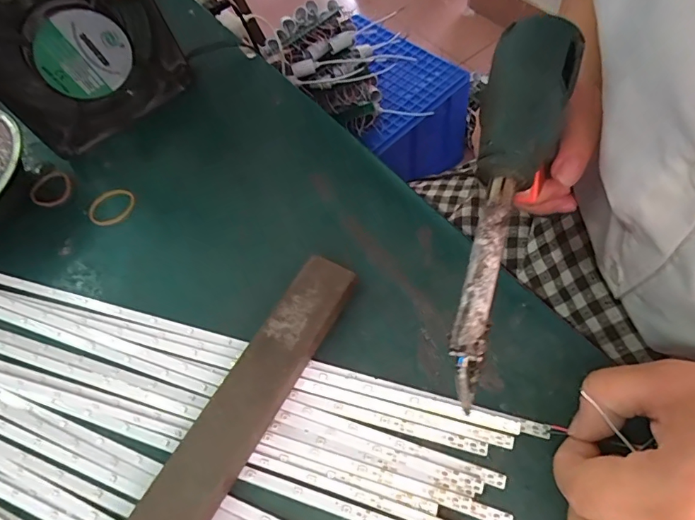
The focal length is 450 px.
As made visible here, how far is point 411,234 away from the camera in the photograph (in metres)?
0.28

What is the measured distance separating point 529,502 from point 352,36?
35.21 inches

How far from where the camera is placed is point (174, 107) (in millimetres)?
367

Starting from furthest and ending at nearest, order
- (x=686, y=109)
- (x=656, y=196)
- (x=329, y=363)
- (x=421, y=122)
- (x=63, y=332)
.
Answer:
(x=421, y=122)
(x=63, y=332)
(x=329, y=363)
(x=656, y=196)
(x=686, y=109)

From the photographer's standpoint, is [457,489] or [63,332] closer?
[457,489]

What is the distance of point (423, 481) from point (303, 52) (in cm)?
83.9

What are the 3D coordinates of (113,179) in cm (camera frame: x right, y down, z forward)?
(-17.2, -5.9, 34.0)

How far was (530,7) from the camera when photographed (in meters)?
1.41

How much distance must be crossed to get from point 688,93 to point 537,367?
14.3 cm

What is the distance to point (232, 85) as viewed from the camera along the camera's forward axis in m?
0.37

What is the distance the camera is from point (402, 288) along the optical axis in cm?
26.8

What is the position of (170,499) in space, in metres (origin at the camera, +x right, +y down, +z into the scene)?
(-0.080, 0.109, 0.211)

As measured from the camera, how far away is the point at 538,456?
0.696 ft

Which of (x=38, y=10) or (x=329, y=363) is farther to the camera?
(x=38, y=10)

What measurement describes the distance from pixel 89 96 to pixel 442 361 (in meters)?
0.31

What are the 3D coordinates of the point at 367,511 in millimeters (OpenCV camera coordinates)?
(9, 116, 208)

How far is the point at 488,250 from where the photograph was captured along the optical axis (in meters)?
0.19

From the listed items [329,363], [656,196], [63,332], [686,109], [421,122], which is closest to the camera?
[686,109]

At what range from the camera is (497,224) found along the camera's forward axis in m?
0.20

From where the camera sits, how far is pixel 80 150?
1.159ft

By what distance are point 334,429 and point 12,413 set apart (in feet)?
0.59

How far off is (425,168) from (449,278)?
94.1 centimetres
